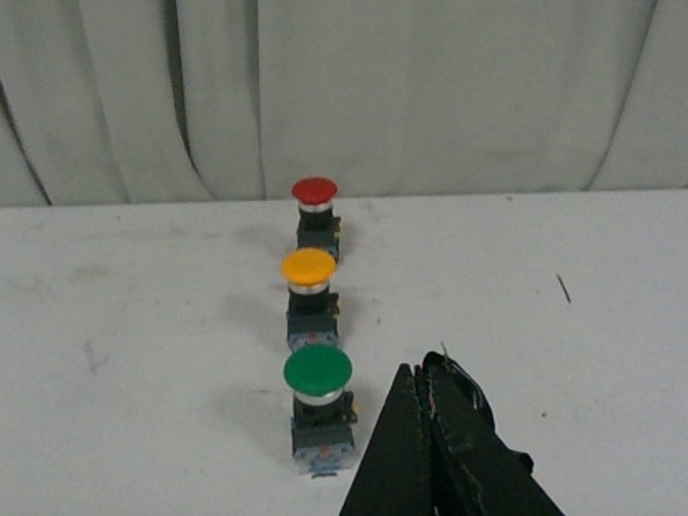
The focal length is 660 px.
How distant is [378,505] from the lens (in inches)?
2.84

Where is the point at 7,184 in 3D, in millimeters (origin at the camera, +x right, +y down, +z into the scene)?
(-347, -76, 674)

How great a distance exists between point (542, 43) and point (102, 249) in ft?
1.459

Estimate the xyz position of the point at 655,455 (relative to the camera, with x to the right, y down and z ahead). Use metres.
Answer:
(0.193, 0.122, 0.414)

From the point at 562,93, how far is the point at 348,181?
222mm

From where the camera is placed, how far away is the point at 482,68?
1.935 feet

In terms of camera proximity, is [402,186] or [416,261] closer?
[416,261]

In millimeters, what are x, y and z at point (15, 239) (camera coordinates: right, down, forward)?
(-321, -18, 642)

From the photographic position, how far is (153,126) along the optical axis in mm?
618

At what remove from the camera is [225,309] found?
1.787ft

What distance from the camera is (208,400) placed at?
462 mm

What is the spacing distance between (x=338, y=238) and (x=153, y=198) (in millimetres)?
226

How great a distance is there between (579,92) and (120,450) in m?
0.489

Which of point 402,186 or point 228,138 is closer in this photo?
point 228,138

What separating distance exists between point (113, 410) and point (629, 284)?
0.417 meters

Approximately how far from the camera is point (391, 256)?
598 mm

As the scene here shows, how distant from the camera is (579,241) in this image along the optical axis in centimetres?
61.1

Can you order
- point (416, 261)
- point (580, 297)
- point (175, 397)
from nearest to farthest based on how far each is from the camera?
point (175, 397), point (580, 297), point (416, 261)

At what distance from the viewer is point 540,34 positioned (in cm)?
56.8

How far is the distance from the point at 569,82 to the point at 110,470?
49.3 centimetres

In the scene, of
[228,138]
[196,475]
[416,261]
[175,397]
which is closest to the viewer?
[196,475]

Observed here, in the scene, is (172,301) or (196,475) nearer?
(196,475)

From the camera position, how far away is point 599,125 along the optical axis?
62.9 centimetres
